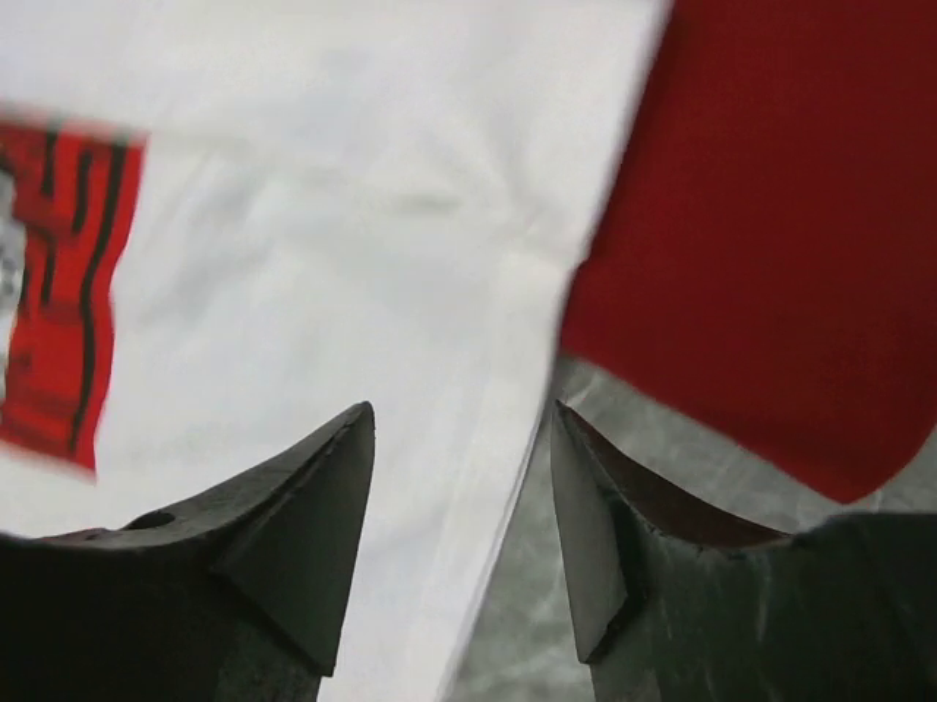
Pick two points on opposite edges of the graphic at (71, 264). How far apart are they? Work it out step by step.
Actual size ≈ 17.5 cm
Edges: (71, 129), (71, 461)
Size in pixels = 461 - 129 = 332 px
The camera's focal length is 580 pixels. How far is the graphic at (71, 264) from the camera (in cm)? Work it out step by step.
Depth = focal length * actual size / size in pixels = 580 * 17.5 / 332 = 30.6 cm
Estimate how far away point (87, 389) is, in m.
0.303
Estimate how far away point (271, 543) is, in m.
0.080
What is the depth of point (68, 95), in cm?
27.1
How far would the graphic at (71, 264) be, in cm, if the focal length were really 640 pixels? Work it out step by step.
Depth = focal length * actual size / size in pixels = 640 * 17.5 / 332 = 33.7 cm
